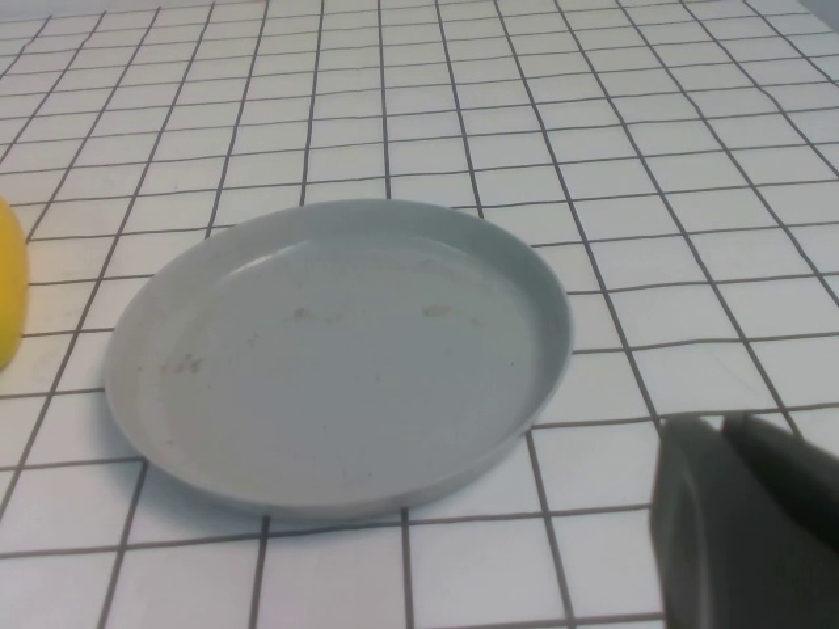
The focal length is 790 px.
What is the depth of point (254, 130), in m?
0.509
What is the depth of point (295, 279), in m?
0.379
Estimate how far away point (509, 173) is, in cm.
45.0
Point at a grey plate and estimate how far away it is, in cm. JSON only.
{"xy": [172, 433], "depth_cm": 30.8}
